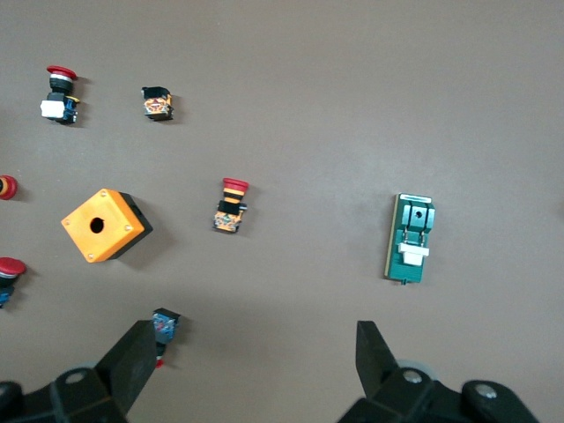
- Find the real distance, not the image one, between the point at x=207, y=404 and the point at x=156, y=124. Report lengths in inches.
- about 16.9 inches
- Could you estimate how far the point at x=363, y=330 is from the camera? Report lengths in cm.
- about 13.9 centimeters
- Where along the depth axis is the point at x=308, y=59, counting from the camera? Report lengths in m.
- about 0.515 meters
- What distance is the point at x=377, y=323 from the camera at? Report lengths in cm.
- about 49.0 centimeters
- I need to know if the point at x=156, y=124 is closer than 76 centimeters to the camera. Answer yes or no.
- yes
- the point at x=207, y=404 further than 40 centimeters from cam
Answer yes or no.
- yes
